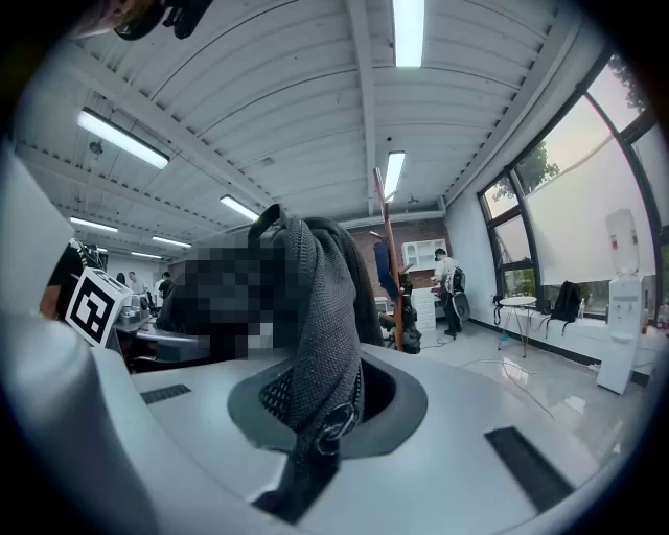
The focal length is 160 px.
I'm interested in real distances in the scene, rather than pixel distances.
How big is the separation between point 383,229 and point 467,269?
215.9 centimetres

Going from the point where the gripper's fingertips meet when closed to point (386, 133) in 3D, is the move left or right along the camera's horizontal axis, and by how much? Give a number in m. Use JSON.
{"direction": "right", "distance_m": 0.642}

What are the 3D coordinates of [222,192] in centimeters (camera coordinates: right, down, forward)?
(-195.7, -127.7, 225.3)

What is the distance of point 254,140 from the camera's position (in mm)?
1489

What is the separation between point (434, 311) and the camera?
9.111 feet

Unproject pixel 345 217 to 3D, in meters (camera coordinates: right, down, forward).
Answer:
(0.280, -1.269, 4.025)

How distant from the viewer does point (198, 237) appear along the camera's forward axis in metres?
3.59

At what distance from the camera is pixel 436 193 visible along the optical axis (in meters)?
2.98

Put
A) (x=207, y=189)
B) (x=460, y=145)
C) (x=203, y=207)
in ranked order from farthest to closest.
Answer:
1. (x=203, y=207)
2. (x=207, y=189)
3. (x=460, y=145)

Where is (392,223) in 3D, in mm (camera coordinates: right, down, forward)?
(1435, -1072, 3716)

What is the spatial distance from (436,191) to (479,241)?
1.39 metres

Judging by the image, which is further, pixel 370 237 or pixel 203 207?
pixel 370 237

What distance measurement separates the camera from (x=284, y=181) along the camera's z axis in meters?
2.38

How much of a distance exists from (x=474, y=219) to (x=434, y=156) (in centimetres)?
158.8

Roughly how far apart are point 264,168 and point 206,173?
35.53 inches

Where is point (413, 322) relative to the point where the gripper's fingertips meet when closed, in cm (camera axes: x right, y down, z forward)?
(35.9, 19.9, 53.6)

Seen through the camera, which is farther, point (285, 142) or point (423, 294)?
point (423, 294)

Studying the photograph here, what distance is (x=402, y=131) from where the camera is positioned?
1501mm

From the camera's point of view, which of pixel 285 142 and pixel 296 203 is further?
pixel 296 203

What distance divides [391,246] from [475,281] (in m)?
3.28

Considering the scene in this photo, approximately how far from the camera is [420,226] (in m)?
3.58

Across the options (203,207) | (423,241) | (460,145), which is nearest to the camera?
(460,145)

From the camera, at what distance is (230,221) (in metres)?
3.25

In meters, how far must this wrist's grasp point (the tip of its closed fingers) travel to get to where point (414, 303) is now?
3.26

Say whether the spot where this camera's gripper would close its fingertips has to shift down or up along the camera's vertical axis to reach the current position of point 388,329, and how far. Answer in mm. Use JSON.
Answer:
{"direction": "down", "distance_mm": 987}

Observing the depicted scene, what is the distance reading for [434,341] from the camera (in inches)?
87.69

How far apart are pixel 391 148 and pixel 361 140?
0.46m
